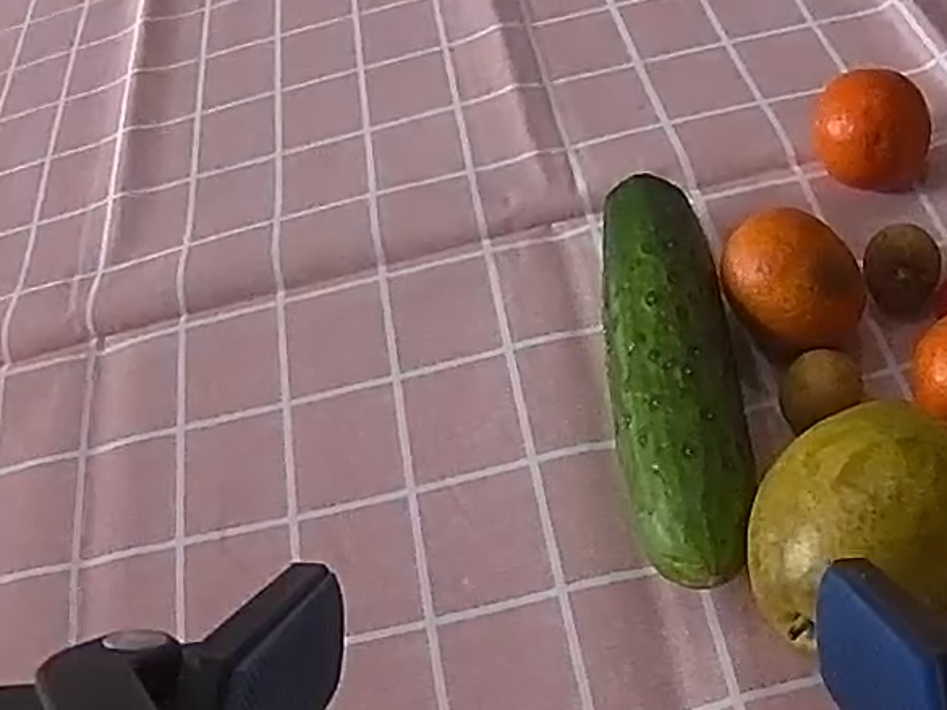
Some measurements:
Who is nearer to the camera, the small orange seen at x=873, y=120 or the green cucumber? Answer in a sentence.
Pretty sure it's the green cucumber.

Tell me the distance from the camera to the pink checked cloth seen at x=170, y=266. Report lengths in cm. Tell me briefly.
Around 44.8 cm.

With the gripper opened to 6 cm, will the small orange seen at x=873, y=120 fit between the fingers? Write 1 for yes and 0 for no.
1

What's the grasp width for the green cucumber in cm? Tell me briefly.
Somewhere near 3.8 cm.

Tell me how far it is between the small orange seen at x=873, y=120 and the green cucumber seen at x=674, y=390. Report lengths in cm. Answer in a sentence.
I get 13.0 cm.

